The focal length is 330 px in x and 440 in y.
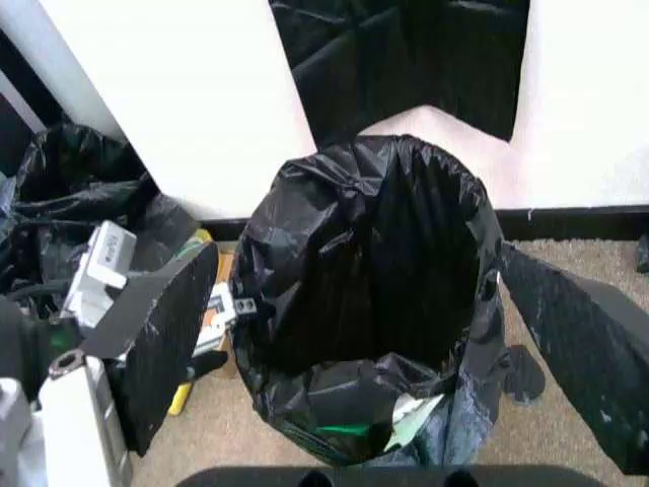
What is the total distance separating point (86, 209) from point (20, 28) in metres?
0.388

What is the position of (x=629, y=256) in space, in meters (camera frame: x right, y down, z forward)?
(0.423, 0.009, 0.441)

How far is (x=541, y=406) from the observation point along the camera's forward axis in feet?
1.414

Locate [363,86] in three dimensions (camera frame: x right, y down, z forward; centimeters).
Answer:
(5.8, -16.2, 44.1)

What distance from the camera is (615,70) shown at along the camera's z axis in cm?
35.6

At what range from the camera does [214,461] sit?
0.555 metres

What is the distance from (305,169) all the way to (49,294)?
0.643 m

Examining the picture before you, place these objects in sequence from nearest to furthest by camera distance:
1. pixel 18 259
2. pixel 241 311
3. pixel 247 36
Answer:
pixel 241 311, pixel 247 36, pixel 18 259

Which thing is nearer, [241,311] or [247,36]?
[241,311]

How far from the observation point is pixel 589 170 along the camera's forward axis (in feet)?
1.398

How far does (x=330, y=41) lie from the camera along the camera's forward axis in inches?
16.16

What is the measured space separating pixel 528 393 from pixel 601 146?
256 millimetres

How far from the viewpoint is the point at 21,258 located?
71.8cm

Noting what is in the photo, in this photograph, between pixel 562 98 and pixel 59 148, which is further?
pixel 59 148

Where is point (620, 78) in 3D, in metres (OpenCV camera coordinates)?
(0.333, -0.140, 0.359)

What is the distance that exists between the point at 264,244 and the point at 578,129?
0.400 metres

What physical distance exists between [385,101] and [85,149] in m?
0.770

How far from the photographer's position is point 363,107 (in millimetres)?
458

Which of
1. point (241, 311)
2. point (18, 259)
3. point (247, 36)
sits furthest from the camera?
point (18, 259)

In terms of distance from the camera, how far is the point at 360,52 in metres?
0.415

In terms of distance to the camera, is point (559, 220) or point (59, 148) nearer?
point (559, 220)

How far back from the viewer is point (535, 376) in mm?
450

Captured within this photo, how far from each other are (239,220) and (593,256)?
639 mm
